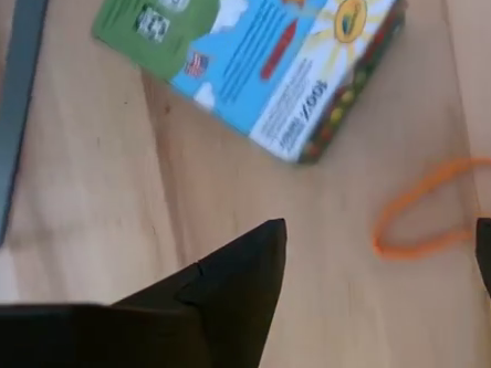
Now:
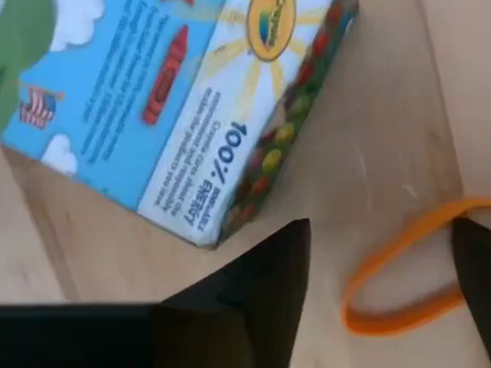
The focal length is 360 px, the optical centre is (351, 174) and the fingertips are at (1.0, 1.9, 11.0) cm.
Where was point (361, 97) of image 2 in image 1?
[401, 80]
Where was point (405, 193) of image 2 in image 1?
[426, 150]
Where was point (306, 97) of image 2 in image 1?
[365, 74]
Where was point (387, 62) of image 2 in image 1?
[420, 59]
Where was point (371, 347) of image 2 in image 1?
[392, 270]
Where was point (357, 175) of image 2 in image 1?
[393, 134]
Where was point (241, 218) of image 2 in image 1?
[312, 153]
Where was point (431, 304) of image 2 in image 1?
[442, 239]
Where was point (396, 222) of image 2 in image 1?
[418, 172]
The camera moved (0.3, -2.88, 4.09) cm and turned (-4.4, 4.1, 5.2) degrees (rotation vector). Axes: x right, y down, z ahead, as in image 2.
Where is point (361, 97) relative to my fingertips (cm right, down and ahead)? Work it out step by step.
Same point in image 1: (401, 80)
Lens distortion: small
Without the rotation = (401, 80) rotated by (4.4, -4.1, -5.2) degrees = (366, 47)
Shift in y = 47 - 97 = -50 px
Pixels from centre = 47 - 174 = -127 px
Depth = (focal length · move down - pixels from centre · move ahead) / shift = (360 · (-2.88) - (-127) · 4.09) / (-50) = (-1036.8 - (-519.43)) / (-50) = -517.37 / (-50) = 10.3 cm
Right of the camera = (x - centre x) · depth / focal length = (361 - 351) · 10.3 / 360 = 0.3 cm
Down from the camera = (y - centre y) · depth / focal length = (97 - 174) · 10.3 / 360 = -2.2 cm
From the fingertips = (right, down, depth) - fingertips = (0.3, -2.2, 10.3) - (1.0, 1.9, 11.0) = (-0.7, -4.1, -0.7) cm
Between the fingers? no
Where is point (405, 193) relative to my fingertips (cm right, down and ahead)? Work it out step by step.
Same point in image 1: (426, 150)
Lens distortion: small
Without the rotation = (426, 150) rotated by (4.4, -4.1, -5.2) degrees = (396, 117)
Shift in y = 117 - 193 = -76 px
Pixels from centre = 117 - 174 = -57 px
Depth = (focal length · move down - pixels from centre · move ahead) / shift = (360 · (-2.88) - (-57) · 4.09) / (-76) = (-1036.8 - (-233.13)) / (-76) = -803.67 / (-76) = 10.6 cm
Right of the camera = (x - centre x) · depth / focal length = (405 - 351) · 10.6 / 360 = 1.6 cm
Down from the camera = (y - centre y) · depth / focal length = (193 - 174) · 10.6 / 360 = 0.6 cm
From the fingertips = (right, down, depth) - fingertips = (1.6, 0.6, 10.6) - (1.0, 1.9, 11.0) = (0.6, -1.3, -0.4) cm
Between the fingers? maybe
